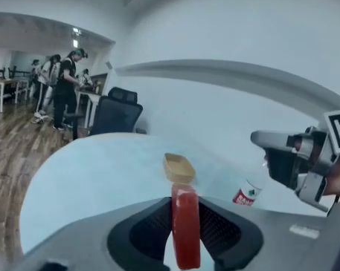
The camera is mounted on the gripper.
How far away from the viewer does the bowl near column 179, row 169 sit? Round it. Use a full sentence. The camera sees the bowl near column 179, row 169 at a depth of 50 cm.
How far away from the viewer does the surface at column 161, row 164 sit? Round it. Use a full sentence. The camera sees the surface at column 161, row 164 at a depth of 50 cm.
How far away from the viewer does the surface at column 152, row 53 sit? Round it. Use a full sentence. The camera sees the surface at column 152, row 53 at a depth of 136 cm.
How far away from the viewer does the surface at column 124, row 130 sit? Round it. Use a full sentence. The camera sees the surface at column 124, row 130 at a depth of 131 cm.
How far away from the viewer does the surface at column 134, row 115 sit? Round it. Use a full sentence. The camera sees the surface at column 134, row 115 at a depth of 135 cm.
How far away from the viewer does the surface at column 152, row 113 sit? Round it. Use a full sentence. The camera sees the surface at column 152, row 113 at a depth of 152 cm.
